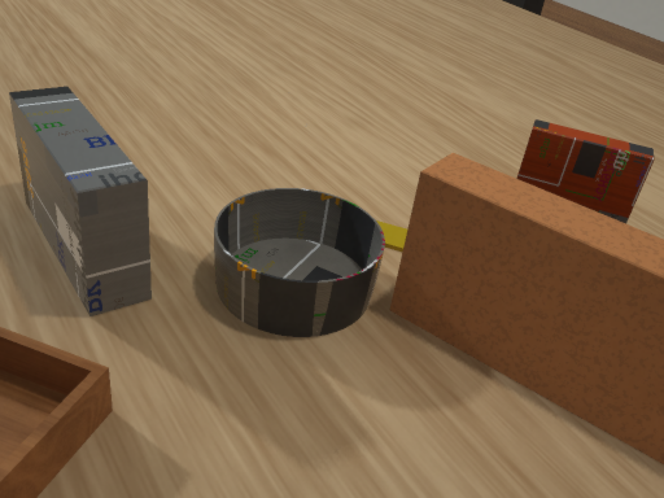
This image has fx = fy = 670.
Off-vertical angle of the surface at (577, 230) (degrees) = 89 deg
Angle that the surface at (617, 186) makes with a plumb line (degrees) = 0 deg
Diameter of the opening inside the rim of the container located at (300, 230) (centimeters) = 10.2 cm
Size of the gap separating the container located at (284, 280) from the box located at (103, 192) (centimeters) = 3.8 cm
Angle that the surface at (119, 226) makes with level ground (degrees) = 90 deg
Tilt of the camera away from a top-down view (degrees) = 56 deg
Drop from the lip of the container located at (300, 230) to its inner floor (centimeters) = 3.9 cm
